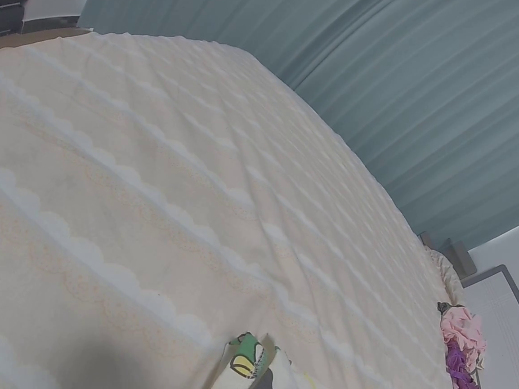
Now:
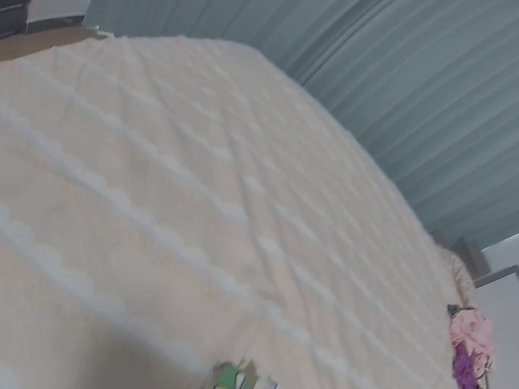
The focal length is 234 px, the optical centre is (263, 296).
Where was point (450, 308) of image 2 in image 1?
[440, 306]
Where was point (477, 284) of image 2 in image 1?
[464, 284]
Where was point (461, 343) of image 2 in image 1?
[452, 339]
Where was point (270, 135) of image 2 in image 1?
[269, 132]
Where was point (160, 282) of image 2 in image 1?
[172, 256]
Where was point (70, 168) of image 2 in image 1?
[79, 143]
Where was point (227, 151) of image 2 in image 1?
[230, 142]
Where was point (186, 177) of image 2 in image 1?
[194, 162]
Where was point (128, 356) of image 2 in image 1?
[139, 329]
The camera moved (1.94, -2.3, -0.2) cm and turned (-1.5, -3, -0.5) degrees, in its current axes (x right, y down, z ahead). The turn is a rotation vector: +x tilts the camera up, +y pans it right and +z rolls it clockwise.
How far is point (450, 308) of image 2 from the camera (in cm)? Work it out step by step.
Same point in image 1: (440, 306)
Lens distortion: too large to triangulate
Depth by eye ≈ 77.9 cm
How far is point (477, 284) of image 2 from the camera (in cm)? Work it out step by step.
Same point in image 1: (464, 284)
Lens distortion: too large to triangulate
Depth by eye ≈ 131.0 cm
